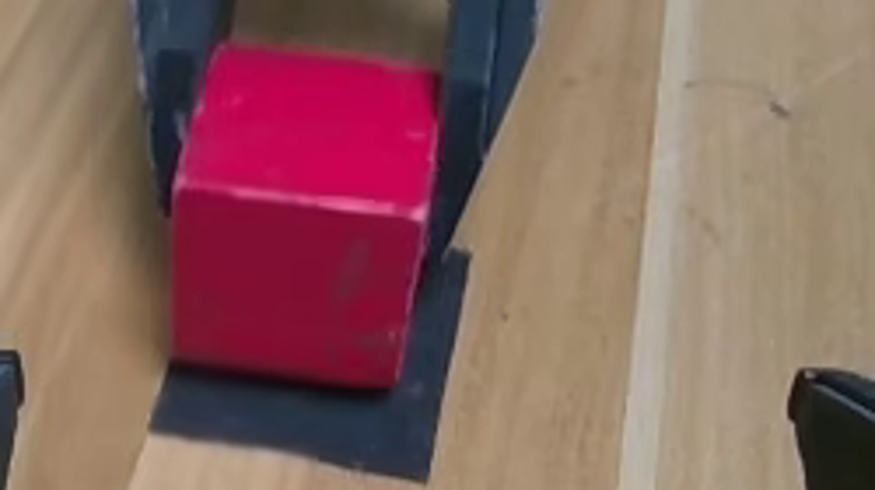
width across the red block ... 0.039 m
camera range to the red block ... 0.221 m
